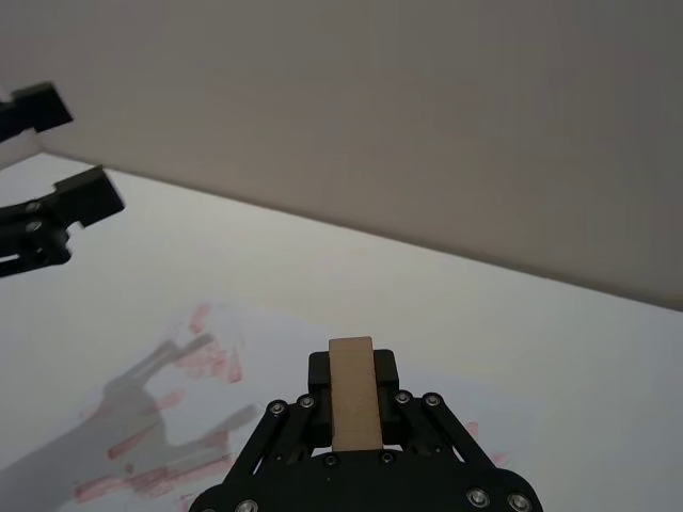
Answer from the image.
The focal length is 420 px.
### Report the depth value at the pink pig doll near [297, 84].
I don't see the pink pig doll anywhere in the frame.

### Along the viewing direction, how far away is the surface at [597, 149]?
Seen from the camera, the surface at [597, 149] lies at a depth of 28.9 centimetres.

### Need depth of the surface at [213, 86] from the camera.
The estimated depth of the surface at [213, 86] from the camera is 44.4 centimetres.

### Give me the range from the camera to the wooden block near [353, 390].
The wooden block near [353, 390] appears at a camera distance of 14.9 centimetres.

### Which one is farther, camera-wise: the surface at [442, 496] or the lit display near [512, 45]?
The camera can't see the lit display from here.

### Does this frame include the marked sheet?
yes

